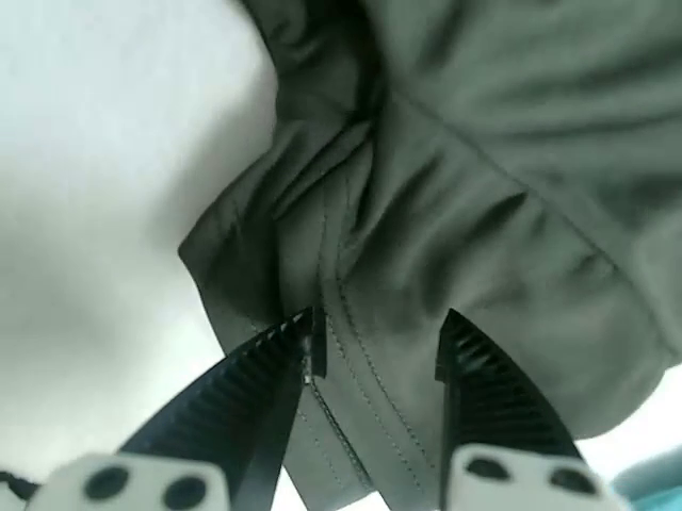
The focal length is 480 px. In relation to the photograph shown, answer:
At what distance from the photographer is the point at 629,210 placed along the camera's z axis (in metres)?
0.140

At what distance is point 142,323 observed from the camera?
0.129 metres

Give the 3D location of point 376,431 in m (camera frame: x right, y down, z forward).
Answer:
(0.008, 0.053, 0.144)

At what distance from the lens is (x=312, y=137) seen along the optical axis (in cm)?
12.5

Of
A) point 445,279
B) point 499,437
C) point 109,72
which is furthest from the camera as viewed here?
point 445,279

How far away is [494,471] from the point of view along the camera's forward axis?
7.4cm

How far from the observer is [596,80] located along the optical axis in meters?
0.132

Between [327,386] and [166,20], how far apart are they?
0.341 feet

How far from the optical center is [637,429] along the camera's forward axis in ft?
0.579

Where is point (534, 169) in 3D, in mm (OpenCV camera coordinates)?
(52, -24, 137)

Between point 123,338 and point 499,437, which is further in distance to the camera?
point 123,338

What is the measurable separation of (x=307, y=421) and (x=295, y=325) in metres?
0.037

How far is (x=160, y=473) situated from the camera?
2.84 inches

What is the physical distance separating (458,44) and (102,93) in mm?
88

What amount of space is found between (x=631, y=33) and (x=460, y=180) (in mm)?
61

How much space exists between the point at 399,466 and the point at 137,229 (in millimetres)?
103

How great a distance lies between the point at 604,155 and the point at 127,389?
0.149 meters

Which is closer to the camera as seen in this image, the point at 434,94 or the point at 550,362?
the point at 434,94

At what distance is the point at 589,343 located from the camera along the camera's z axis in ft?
0.486

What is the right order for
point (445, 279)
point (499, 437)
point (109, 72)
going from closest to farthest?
point (499, 437) < point (109, 72) < point (445, 279)

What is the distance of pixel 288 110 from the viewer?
12.5cm

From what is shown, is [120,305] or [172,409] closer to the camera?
[172,409]

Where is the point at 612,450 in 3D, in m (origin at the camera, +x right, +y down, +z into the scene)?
(0.096, 0.071, 0.176)
